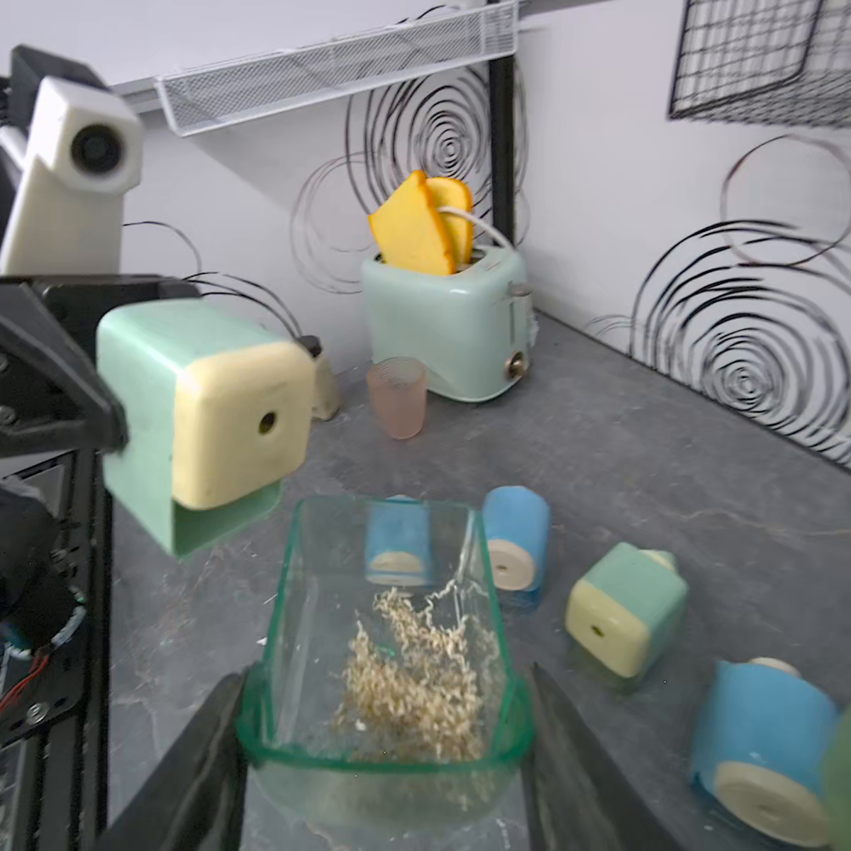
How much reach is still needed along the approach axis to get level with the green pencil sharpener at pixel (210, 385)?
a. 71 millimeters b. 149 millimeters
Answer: a
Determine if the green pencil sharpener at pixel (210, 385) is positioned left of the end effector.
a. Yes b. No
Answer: a
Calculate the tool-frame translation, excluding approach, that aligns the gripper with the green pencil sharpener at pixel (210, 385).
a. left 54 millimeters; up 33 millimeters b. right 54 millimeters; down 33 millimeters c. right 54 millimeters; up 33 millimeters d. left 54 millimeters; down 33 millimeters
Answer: a
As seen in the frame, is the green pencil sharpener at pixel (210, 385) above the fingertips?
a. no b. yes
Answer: b
